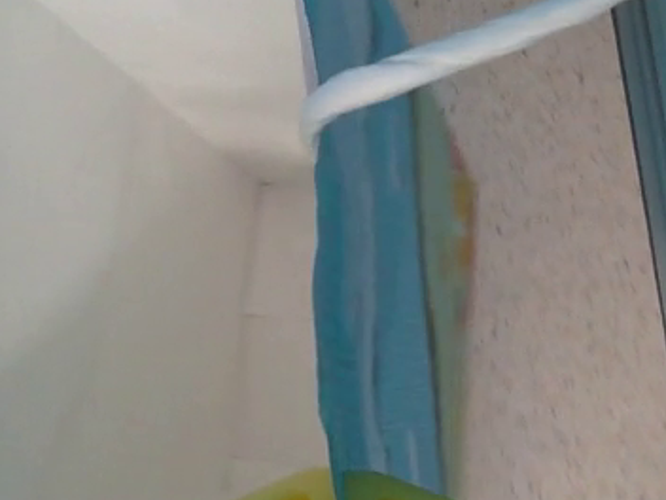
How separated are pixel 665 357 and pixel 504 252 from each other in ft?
0.34

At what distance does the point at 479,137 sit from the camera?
0.42 metres

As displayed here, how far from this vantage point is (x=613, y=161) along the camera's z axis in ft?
1.40

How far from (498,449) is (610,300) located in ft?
0.34

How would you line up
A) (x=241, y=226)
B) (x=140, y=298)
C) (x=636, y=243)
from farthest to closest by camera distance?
1. (x=636, y=243)
2. (x=241, y=226)
3. (x=140, y=298)

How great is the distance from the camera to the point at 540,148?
0.42m

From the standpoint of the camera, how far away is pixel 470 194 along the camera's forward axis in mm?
410

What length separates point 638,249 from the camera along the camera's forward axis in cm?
41.5

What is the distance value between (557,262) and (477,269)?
4.6cm

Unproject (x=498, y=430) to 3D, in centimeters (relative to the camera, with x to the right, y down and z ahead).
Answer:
(8.6, 9.3, 38.5)

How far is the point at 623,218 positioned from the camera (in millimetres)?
419

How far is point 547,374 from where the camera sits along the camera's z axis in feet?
1.29

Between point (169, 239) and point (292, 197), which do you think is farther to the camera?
point (292, 197)

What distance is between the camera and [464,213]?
405 mm

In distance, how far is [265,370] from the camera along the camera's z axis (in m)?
0.38

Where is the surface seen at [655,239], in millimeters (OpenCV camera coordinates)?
(184, -6, 422)

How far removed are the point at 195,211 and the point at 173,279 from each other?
0.114ft

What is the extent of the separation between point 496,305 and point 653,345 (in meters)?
0.09

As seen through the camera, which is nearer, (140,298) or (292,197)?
(140,298)

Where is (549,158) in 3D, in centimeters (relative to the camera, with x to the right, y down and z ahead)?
(12.4, -5.3, 42.4)

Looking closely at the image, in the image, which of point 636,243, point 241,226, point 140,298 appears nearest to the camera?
point 140,298

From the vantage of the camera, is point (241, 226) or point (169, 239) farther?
point (241, 226)

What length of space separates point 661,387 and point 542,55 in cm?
20.0
